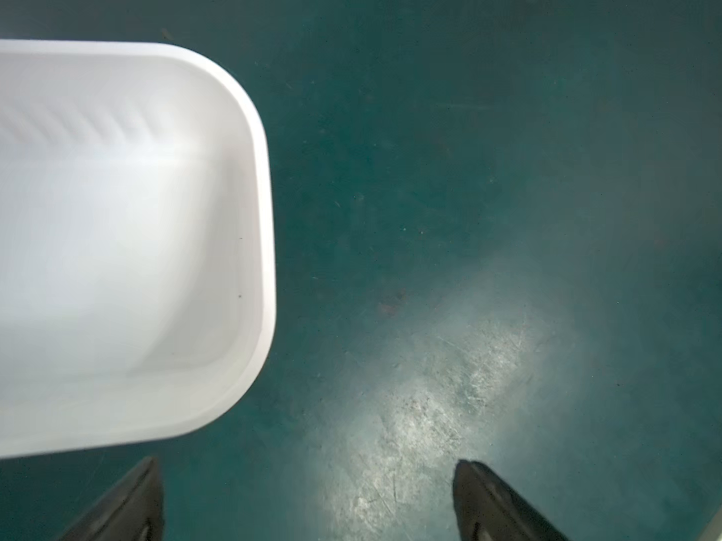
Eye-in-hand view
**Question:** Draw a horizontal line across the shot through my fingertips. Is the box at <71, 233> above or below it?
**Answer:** In the shot, the box at <71, 233> is above the fingertips.

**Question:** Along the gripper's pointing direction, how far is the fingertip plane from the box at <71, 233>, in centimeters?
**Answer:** 12.7 centimeters in the pointing direction.

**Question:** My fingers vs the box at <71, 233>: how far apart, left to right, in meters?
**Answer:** Roughly 0.141 meters left for the box at <71, 233>.

